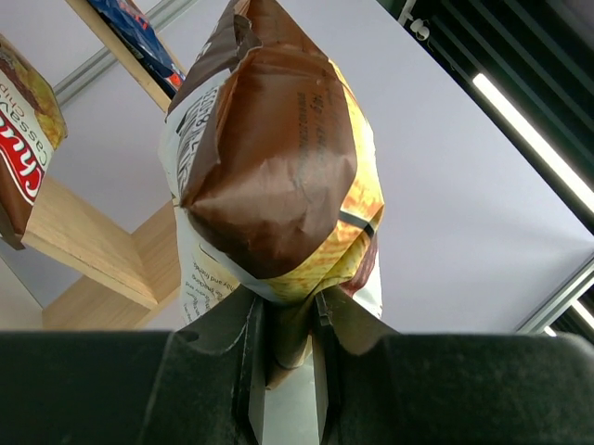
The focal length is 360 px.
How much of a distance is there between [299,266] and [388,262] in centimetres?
69.0

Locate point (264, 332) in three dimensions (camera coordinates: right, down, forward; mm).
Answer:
(-10, 31, 104)

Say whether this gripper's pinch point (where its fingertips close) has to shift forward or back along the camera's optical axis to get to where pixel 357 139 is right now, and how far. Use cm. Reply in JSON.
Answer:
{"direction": "back", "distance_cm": 4.6}

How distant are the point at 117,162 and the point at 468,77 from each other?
2.415 metres

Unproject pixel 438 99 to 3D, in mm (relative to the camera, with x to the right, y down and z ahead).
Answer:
(304, -274, 779)

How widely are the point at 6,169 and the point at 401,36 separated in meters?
0.773

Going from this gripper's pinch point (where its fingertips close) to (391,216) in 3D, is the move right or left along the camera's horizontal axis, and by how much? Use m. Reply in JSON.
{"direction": "right", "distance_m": 0.196}

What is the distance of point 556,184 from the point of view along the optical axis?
236.7 cm

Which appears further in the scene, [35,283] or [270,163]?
[35,283]

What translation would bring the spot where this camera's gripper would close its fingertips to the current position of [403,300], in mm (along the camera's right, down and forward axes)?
(218, 136, 596)

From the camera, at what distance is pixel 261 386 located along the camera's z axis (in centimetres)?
10.0

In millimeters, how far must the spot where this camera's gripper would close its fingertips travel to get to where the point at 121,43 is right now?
328

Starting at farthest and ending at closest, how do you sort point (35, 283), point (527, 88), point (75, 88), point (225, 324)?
point (527, 88), point (75, 88), point (35, 283), point (225, 324)

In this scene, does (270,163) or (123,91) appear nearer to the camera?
(270,163)

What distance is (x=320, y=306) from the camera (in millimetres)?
99

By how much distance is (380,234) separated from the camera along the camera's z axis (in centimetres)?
75.3

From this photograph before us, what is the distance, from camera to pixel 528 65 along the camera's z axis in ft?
6.597

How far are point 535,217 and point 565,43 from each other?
1611 millimetres

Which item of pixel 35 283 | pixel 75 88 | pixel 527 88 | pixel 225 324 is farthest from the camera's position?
pixel 527 88

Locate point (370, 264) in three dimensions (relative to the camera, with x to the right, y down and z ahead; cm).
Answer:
(2.6, 1.4, 12.9)

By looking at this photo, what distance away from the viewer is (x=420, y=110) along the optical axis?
0.777 m

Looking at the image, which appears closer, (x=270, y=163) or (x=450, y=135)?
(x=270, y=163)

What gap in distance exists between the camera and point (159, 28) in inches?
31.54

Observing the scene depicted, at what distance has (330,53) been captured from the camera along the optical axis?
79.0 centimetres

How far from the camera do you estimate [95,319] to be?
57.6 cm

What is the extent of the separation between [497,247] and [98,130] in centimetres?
88.5

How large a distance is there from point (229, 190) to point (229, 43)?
0.186ft
